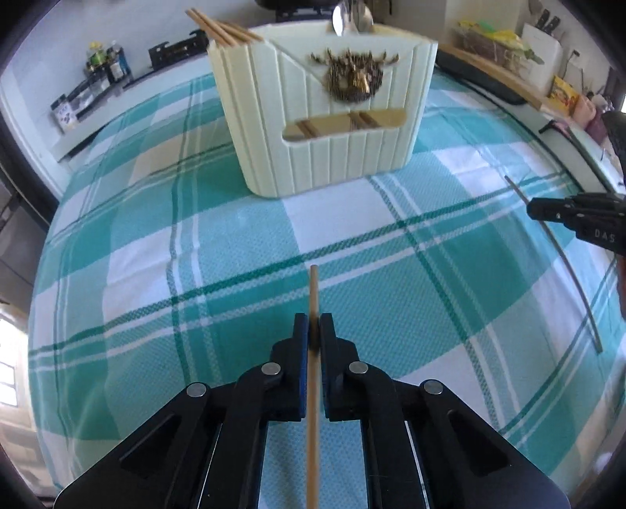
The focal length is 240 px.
How much more distant than pixel (154, 285) is pixel (472, 199)? 1.1 in
Estimate how far from the lens pixel (389, 296) is. 5.8 in
Distance of pixel (284, 459) from the lens? 4.0 in
How far away does pixel (107, 314) sit from the point where this was shot? 5.7 in
Tell me the distance from the camera to pixel (219, 311). 5.8 in
